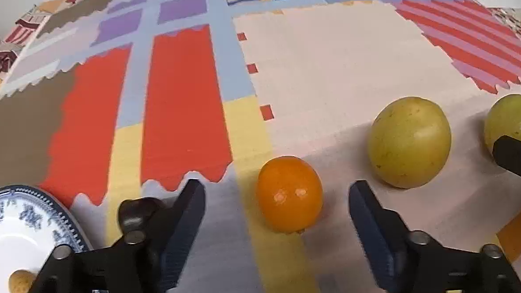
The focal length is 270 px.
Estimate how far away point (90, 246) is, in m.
0.11
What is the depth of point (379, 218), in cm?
8.4
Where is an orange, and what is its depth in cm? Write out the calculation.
Location: (289, 194)
Endpoints: (256, 202), (322, 187)
Span in the image = sqrt((322 - 256)**2 + (202 - 187)**2) = 68 px
Physical span ~ 3.1 cm
Distance from the camera = focal length * physical span / span in the image = 270 * 3.1 / 68 = 12.3 cm
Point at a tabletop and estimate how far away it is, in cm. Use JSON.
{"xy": [346, 62], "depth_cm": 21.9}
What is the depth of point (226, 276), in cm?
11.6
